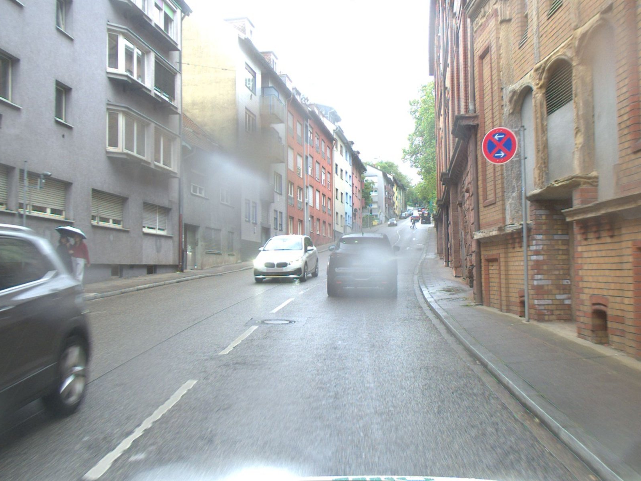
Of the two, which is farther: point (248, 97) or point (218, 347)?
point (248, 97)

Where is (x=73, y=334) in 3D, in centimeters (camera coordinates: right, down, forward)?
(-206, 74, 549)

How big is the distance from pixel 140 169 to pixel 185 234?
15.9 ft

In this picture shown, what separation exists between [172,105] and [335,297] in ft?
49.5

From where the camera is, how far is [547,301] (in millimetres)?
10373

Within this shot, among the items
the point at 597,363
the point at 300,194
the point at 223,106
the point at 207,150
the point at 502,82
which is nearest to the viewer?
the point at 597,363

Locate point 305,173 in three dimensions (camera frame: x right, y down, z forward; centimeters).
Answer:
(-139, -576, 5843)

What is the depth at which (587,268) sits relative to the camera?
8.70m

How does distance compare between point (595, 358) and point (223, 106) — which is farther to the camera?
point (223, 106)

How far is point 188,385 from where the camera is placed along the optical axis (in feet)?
22.5

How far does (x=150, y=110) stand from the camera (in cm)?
2675

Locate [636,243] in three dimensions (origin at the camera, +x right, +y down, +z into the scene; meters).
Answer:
(3.63, 0.04, 7.28)

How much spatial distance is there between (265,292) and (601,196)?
11.0 m

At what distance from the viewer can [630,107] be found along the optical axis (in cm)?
732

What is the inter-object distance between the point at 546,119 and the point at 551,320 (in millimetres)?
3118

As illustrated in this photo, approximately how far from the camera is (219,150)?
37249 millimetres

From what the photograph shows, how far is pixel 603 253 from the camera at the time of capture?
8.08 metres

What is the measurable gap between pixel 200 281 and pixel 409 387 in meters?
18.9

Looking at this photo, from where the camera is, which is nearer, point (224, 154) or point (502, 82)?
point (502, 82)

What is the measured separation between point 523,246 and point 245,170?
28.2 m

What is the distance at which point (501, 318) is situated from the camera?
36.4ft

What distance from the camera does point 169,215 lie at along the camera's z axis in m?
29.1

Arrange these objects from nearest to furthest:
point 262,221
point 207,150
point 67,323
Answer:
1. point 67,323
2. point 207,150
3. point 262,221
